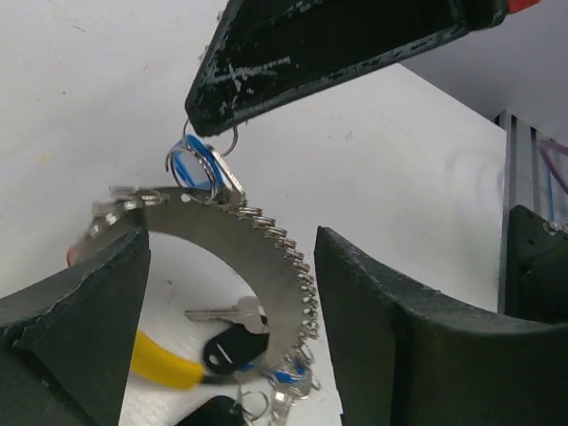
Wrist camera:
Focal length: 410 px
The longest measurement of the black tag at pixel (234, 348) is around thirty-two millimetres.
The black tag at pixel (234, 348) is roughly twenty-one millimetres across.
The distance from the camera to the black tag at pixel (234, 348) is two hundred twenty-six millimetres.
